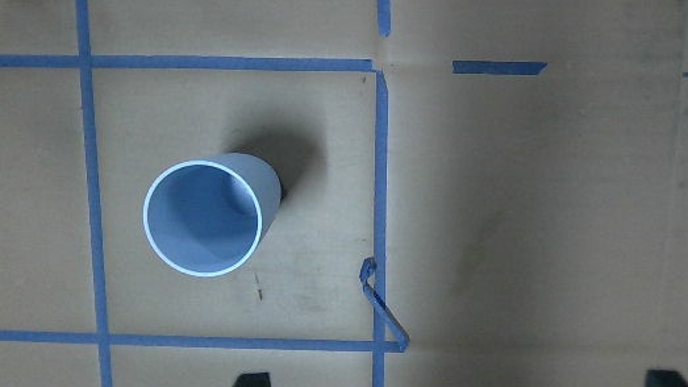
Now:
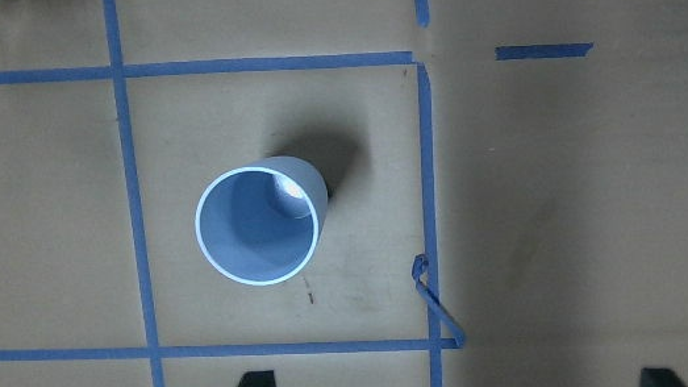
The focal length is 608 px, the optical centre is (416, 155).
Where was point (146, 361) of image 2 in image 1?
[95, 347]
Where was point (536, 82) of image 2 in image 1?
[489, 97]
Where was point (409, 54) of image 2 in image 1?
[369, 62]
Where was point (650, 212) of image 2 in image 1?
[594, 230]
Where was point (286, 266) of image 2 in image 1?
[230, 260]
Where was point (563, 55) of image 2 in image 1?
[517, 73]
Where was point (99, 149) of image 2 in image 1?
[62, 135]
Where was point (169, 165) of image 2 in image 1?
[129, 155]
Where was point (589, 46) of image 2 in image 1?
[544, 65]
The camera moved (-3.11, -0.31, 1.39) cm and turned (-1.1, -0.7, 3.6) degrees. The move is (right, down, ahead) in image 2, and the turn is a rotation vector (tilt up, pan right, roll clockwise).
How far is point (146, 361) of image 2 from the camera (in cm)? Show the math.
Match in image 1: (95, 347)
Lens distortion: small
With the camera's turn undone = (95, 347) rotated by (1.1, 0.7, -3.6) degrees = (118, 352)
Disparity in x = 118 - 146 = -28 px
Pixels from centre = 118 - 416 = -298 px
Depth = (focal length * move right - pixels from centre * move ahead) / disparity = (608 * (-3.11) - (-298) * 1.39) / (-28) = (-1890.88 - (-414.22)) / (-28) = -1476.66 / (-28) = 52.7 cm
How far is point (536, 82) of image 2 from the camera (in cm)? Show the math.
Match in image 1: (489, 97)
Lens distortion: small
With the camera's turn undone = (489, 97) rotated by (1.1, 0.7, -3.6) degrees = (493, 80)
Disparity in x = 493 - 536 = -43 px
Pixels from centre = 493 - 416 = 77 px
Depth = (focal length * move right - pixels from centre * move ahead) / disparity = (608 * (-3.11) - 77 * 1.39) / (-43) = (-1890.88 - 107.03) / (-43) = -1997.91 / (-43) = 46.5 cm
